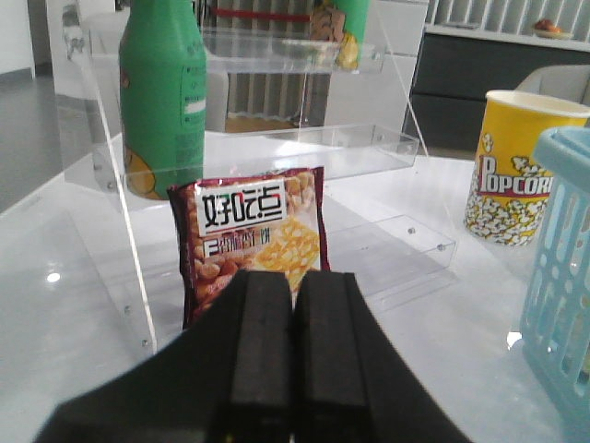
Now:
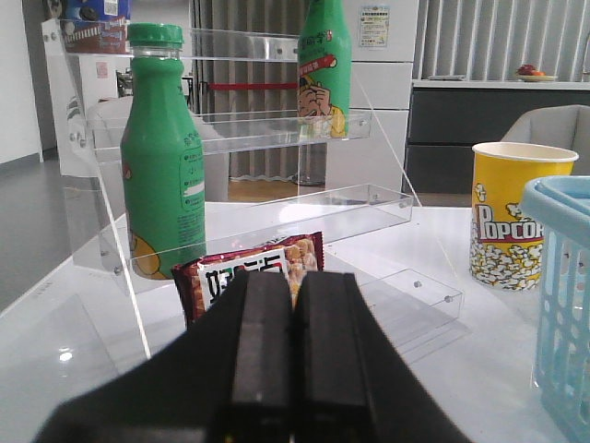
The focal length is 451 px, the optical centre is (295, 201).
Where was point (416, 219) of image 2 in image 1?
[417, 165]
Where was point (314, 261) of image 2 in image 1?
[313, 196]
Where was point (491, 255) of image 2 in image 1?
[489, 208]
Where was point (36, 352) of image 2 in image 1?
[24, 262]
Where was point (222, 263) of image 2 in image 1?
[220, 188]
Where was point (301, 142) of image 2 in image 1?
[308, 70]
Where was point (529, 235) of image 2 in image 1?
[530, 191]
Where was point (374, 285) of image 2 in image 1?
[367, 228]
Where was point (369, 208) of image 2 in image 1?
[371, 148]
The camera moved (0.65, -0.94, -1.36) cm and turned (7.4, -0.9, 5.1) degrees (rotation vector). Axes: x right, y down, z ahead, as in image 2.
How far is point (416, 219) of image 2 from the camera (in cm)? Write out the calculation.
In image 1: (417, 165)
Lens distortion: small
With the camera's turn undone = (417, 165) rotated by (-7.4, 0.9, -5.1) degrees = (423, 212)
Parallax in x = 423 - 416 = 7 px, too small to triangulate
Depth ≈ 86.8 cm
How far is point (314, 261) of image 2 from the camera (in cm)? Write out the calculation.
In image 1: (313, 196)
Lens distortion: small
With the camera's turn undone = (313, 196) rotated by (-7.4, 0.9, -5.1) degrees = (322, 253)
Parallax in x = 322 - 314 = 8 px, too small to triangulate
Depth ≈ 41.5 cm
